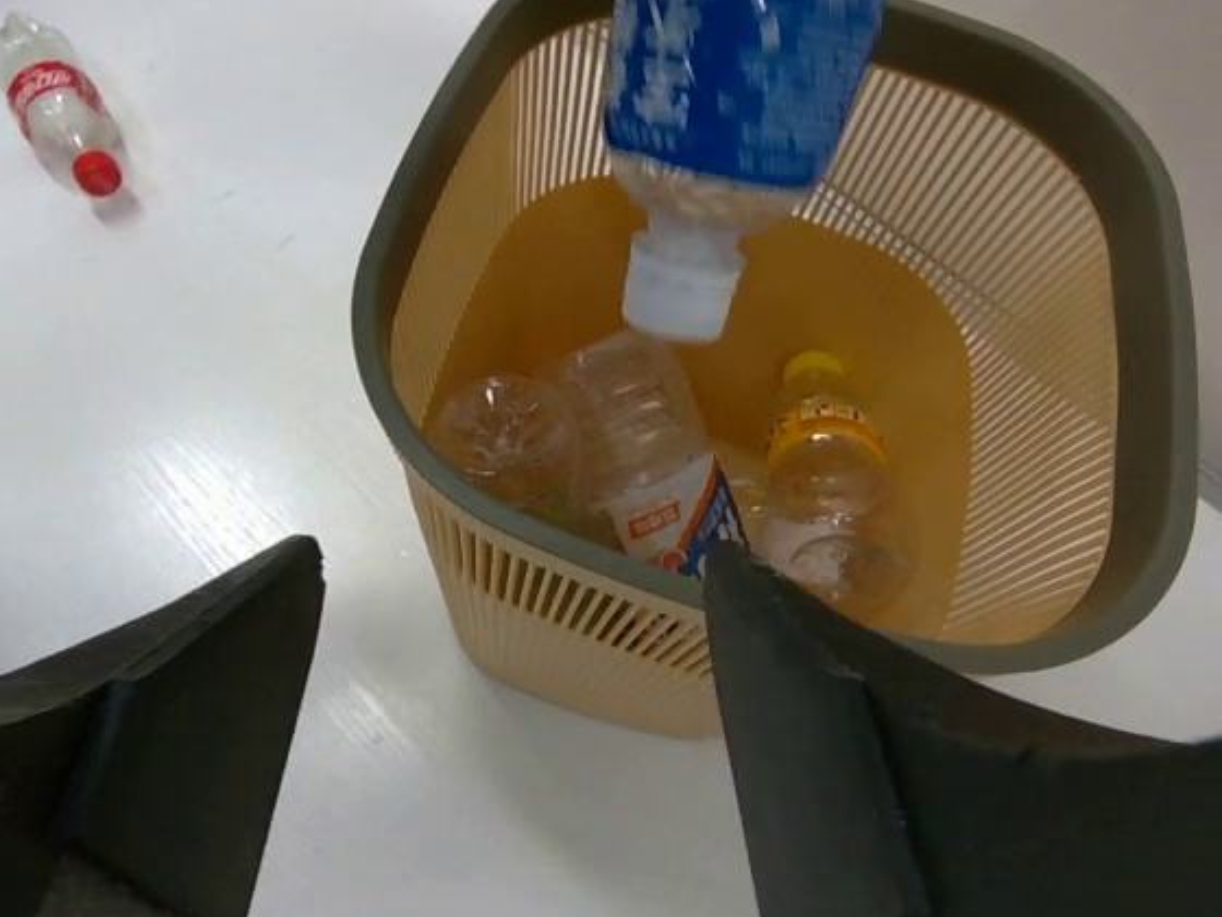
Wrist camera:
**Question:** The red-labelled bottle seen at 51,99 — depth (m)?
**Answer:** The red-labelled bottle seen at 51,99 sits about 0.588 meters away.

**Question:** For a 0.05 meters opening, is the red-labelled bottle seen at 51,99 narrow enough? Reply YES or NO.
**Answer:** NO

